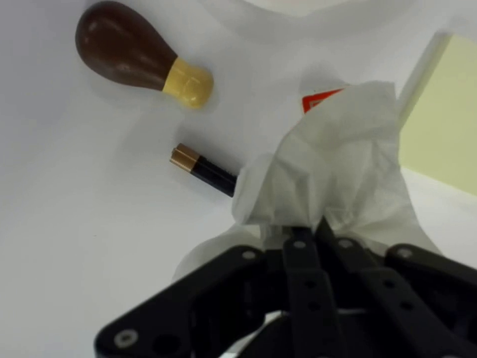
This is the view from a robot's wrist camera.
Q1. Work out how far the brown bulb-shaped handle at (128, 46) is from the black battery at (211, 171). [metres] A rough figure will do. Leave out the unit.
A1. 0.09

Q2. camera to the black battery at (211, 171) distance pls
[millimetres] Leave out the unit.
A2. 233

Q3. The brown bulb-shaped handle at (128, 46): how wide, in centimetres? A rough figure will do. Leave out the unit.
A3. 4

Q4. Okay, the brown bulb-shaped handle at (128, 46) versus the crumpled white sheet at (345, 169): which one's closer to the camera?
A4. crumpled white sheet

